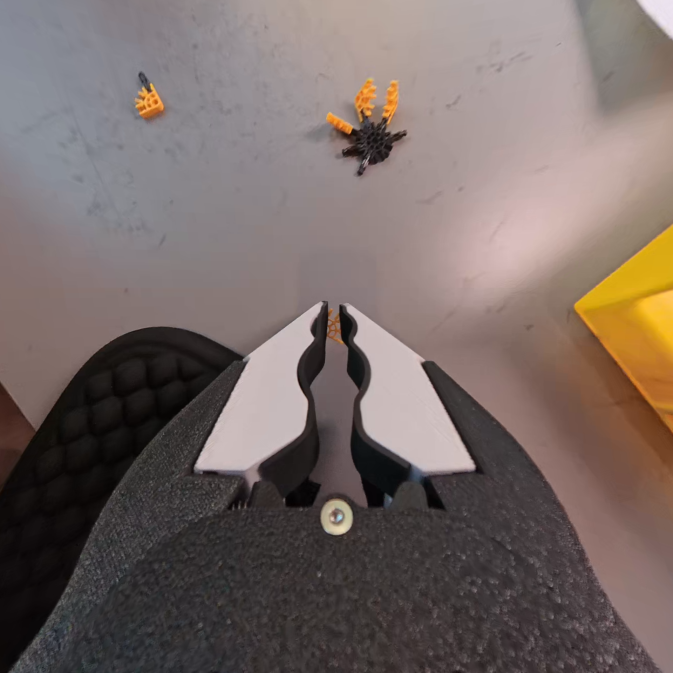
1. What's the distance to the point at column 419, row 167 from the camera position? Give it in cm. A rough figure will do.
18 cm
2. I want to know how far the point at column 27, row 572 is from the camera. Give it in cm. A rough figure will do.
14 cm
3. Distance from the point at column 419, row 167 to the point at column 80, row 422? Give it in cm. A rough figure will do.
23 cm
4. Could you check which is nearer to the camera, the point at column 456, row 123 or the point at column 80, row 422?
The point at column 80, row 422
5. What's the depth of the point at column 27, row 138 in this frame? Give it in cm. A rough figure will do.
17 cm
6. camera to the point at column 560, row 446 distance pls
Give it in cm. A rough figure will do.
17 cm
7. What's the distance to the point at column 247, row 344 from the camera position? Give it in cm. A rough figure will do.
17 cm
